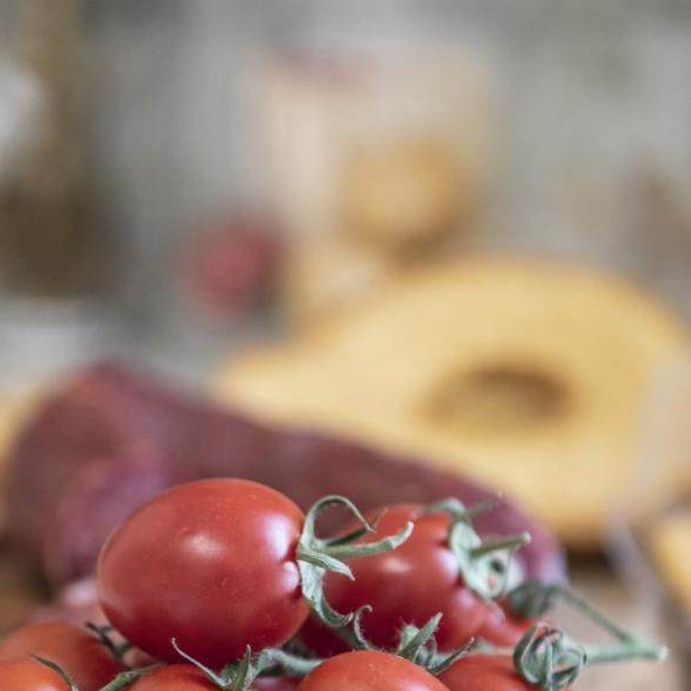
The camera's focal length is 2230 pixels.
Where along the depth axis is the cherry tomato seen at (206,571), counting from the camera? Measure in centimeters. Just the number.
=> 37.9
Is the gap between the camera and the spot at (667,442) smaller than 30 cm? Yes or no?
=> no
closer one? the spot at (625,681) / the tomato on the vine seen at (418,580)
=> tomato on the vine seen at (418,580)
How far is the cluster of tomatoes from where the picture was taken? Measure in centimeters. Just the number.
=> 40.1
Estimate depth: the spot at (68,537). Measure in centimeters. Just the number.
=> 51.0
Give an estimate of the distance between the tomato on the vine seen at (418,580) and the cluster of tomatoes seen at (279,676). Measure in centimeters. Just the number.
=> 3.0
From where this photo was taken, how far away is the spot at (175,656)? Measure in centimeters. Just the number.
=> 39.1
